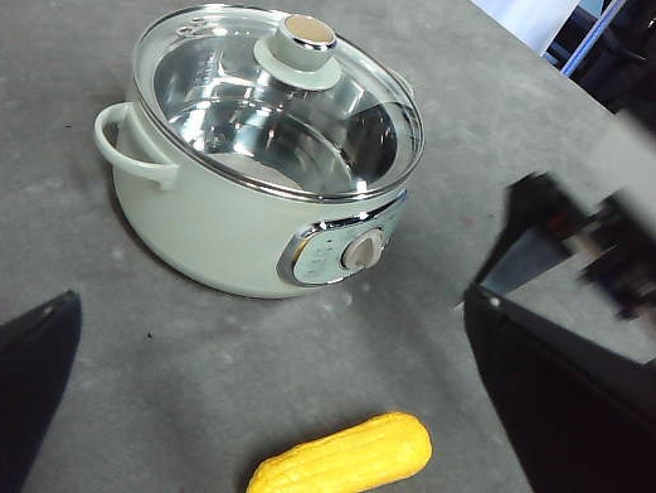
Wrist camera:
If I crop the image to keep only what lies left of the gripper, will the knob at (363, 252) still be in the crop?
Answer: no
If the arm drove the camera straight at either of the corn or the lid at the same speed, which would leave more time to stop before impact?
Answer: the lid
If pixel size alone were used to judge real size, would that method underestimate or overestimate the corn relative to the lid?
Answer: overestimate
